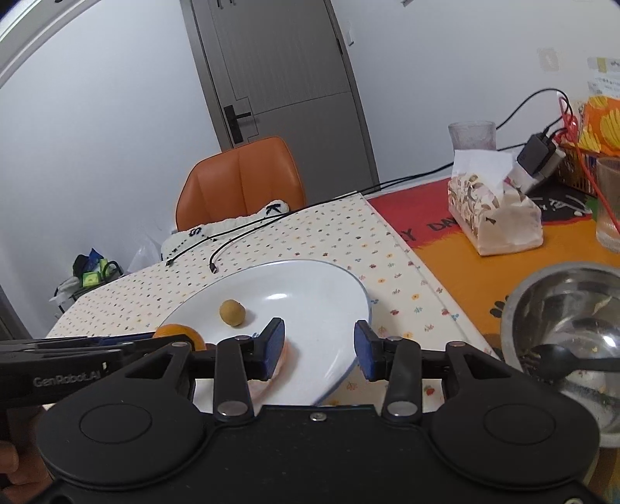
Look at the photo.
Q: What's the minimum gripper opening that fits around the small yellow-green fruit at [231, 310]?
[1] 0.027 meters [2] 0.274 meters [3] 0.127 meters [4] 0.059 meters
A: 1
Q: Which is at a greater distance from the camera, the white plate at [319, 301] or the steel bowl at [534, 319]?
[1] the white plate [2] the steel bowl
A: 1
